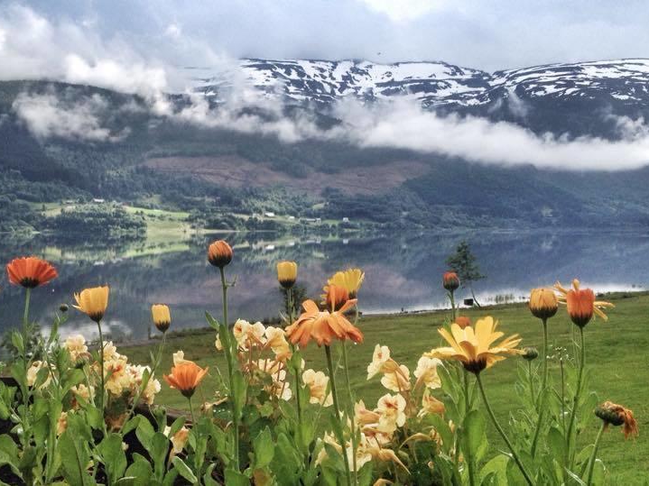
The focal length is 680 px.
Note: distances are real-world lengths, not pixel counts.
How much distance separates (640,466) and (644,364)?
10.2 metres

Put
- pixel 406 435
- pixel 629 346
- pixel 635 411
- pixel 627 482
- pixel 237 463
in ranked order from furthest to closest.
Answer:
pixel 629 346 > pixel 635 411 > pixel 627 482 > pixel 406 435 > pixel 237 463

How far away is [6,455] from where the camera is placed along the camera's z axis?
1709mm

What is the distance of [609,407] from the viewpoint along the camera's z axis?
140 centimetres

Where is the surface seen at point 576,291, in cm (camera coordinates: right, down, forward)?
(55, 11, 150)

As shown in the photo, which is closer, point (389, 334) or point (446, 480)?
point (446, 480)

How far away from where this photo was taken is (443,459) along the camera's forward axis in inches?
51.4

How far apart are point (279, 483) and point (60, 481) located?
795mm

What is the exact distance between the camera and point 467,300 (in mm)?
62912

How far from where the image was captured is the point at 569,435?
4.98ft

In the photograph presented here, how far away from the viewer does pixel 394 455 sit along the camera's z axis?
61.3 inches

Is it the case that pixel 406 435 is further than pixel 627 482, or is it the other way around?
pixel 627 482

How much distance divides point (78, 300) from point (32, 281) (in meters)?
0.23

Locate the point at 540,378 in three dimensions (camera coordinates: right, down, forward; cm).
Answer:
(73, 46, 233)

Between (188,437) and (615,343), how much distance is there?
23.3m

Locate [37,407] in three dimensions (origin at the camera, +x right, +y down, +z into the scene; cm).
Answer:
(-74, 42, 171)

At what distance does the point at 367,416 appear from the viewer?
1.79m

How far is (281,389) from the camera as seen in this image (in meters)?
2.19

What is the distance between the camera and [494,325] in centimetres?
128

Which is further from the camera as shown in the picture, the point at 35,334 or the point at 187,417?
the point at 35,334

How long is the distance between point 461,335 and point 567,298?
437mm

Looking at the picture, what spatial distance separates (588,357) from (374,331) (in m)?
17.3

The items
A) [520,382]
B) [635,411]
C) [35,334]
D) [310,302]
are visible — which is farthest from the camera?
[35,334]
